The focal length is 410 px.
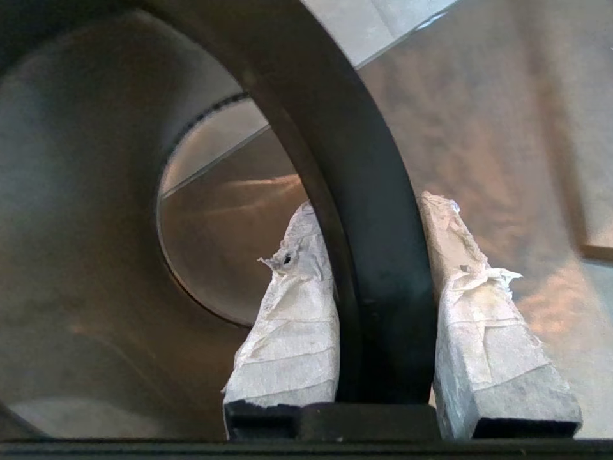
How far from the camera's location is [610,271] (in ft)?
1.90

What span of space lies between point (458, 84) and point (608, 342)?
0.45 m

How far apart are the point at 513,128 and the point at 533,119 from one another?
3.6 cm

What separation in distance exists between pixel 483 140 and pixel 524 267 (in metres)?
0.18

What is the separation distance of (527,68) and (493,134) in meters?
0.11

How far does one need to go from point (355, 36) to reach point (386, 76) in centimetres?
6.1

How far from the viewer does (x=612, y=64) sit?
1.874ft

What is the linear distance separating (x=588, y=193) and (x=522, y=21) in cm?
26.3

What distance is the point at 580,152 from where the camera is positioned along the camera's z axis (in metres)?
0.56

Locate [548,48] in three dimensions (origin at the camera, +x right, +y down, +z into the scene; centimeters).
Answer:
(34.1, -25.7, 54.9)

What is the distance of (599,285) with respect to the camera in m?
0.58

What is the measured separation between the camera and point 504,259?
0.54 m

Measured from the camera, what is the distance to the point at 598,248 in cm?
52.4

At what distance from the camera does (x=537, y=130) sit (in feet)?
1.79

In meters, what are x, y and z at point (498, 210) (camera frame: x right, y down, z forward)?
(0.261, -0.026, 0.537)

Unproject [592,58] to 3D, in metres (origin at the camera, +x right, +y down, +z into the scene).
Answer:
(0.418, -0.252, 0.564)

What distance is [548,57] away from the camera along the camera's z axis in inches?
21.62

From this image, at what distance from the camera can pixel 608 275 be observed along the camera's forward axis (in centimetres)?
58.0
